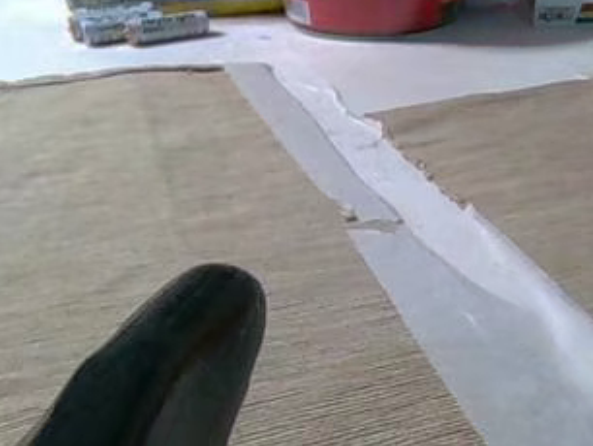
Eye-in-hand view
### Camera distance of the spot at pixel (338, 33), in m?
0.451 metres

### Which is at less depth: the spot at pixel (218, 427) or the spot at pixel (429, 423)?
The spot at pixel (218, 427)

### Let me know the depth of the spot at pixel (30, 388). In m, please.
0.188 metres

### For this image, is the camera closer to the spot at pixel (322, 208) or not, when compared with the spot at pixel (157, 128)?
Yes

